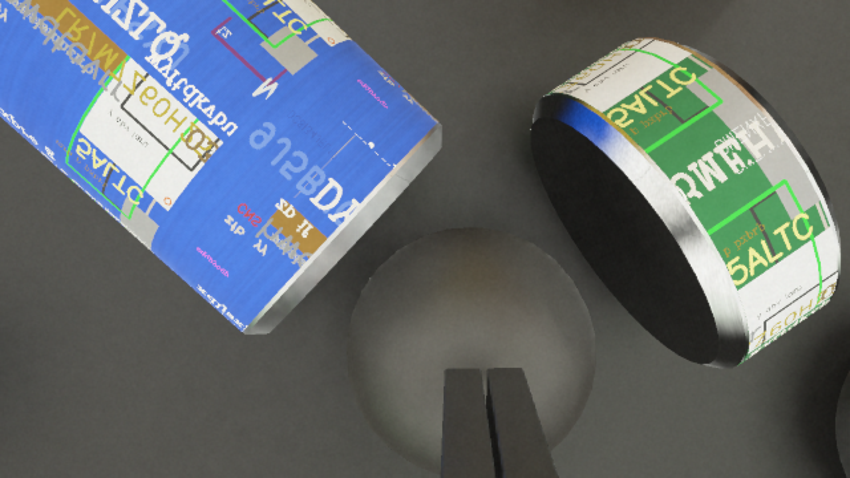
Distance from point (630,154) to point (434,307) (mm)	56
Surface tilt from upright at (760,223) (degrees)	84
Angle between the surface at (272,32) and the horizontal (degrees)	34
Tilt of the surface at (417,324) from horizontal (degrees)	37
